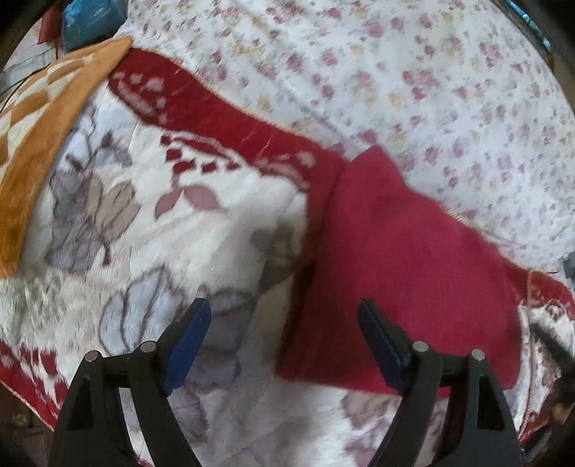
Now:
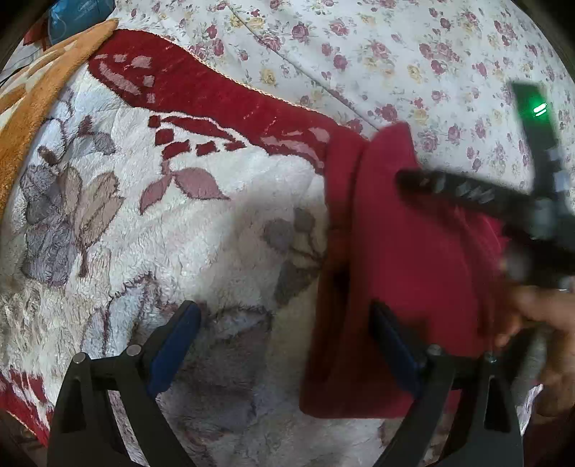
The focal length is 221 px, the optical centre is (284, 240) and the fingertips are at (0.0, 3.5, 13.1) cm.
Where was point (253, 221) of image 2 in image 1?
[245, 229]
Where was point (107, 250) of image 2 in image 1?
[128, 246]
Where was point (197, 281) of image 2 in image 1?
[201, 271]
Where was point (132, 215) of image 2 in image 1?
[148, 220]
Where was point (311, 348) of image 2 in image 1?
[285, 326]
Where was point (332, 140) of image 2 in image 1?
[315, 164]
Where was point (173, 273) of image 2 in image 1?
[182, 266]
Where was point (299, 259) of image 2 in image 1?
[279, 260]
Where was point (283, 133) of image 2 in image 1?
[273, 157]
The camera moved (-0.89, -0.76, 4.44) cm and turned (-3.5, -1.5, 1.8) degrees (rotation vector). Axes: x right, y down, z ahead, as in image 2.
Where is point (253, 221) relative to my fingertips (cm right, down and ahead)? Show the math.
In image 1: (245, 229)
Lens distortion: small
Without the rotation = (245, 229) rotated by (3.5, 1.5, -1.8) degrees = (250, 217)
Disparity in y = 217 − 221 = -4 px, too small to triangulate
Estimated depth ≈ 13.8 cm
Right of the camera = (x − centre x) × depth ÷ focal length = (253 − 284) × 13.8 ÷ 221 = -1.9 cm
Down from the camera = (y − centre y) × depth ÷ focal length = (221 − 240) × 13.8 ÷ 221 = -1.2 cm
Offset = (right, down, depth) − fingertips = (-1.9, -1.2, 13.8) − (0.0, 3.5, 13.1) = (-1.9, -4.7, 0.7) cm
Would closing now pinch that exact spot? no
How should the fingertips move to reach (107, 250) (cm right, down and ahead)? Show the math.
In image 1: (128, 246)
Lens distortion: too large to triangulate
Estimated depth ≈ 12.2 cm
Right of the camera ≈ -12.8 cm
Down from the camera ≈ 0.7 cm
Offset = (right, down, depth) − fingertips = (-12.8, 0.7, 12.2) − (0.0, 3.5, 13.1) = (-12.8, -2.8, -0.9) cm
Would closing now pinch that exact spot? no
